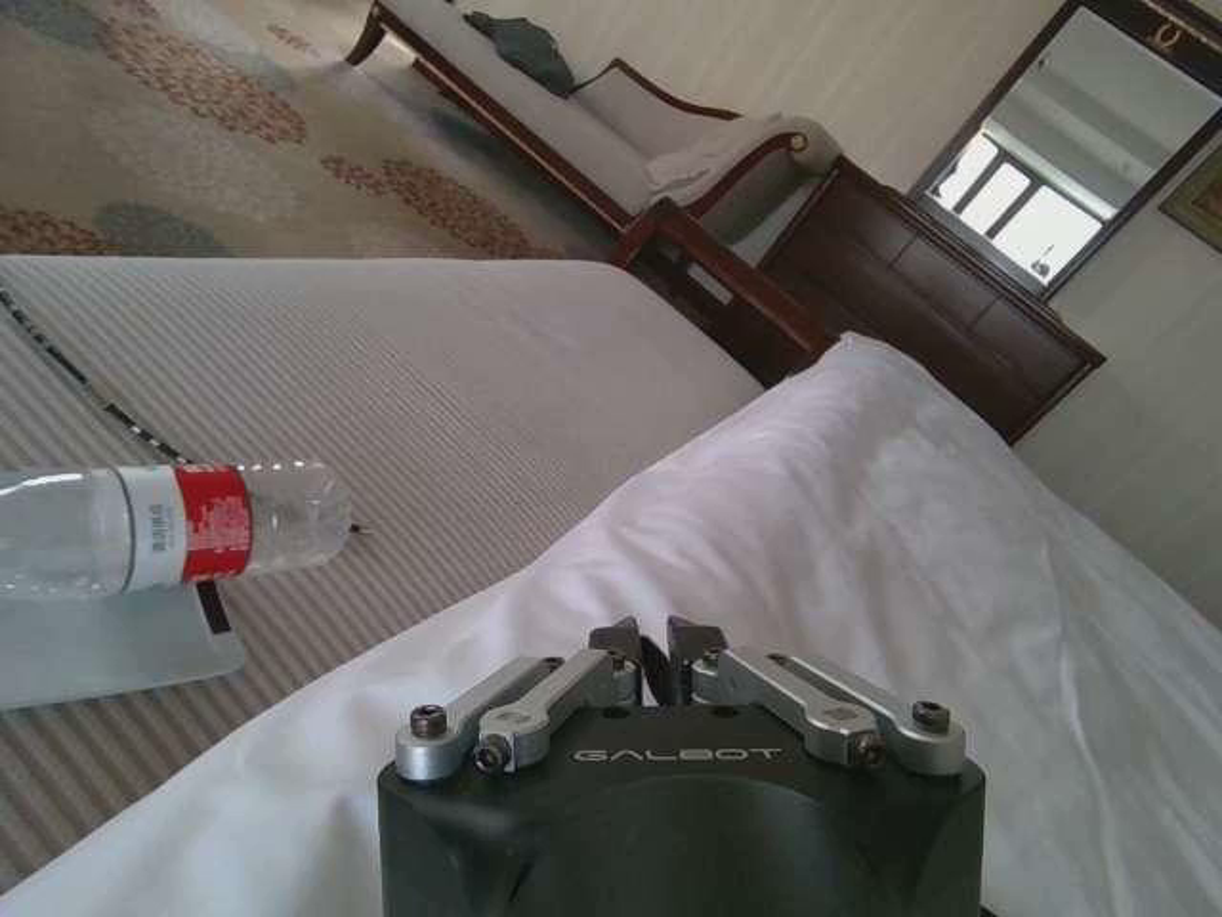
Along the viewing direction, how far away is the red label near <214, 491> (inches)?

15.2 inches from the camera.

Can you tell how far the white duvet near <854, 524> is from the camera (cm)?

Around 60.0 centimetres.

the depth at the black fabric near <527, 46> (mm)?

About 3086 millimetres.

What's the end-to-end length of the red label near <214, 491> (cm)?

About 5.9 centimetres.

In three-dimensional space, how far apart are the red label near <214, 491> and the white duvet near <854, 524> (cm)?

Looks like 45.2 centimetres.

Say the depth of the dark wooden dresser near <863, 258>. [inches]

That's 109.5 inches.

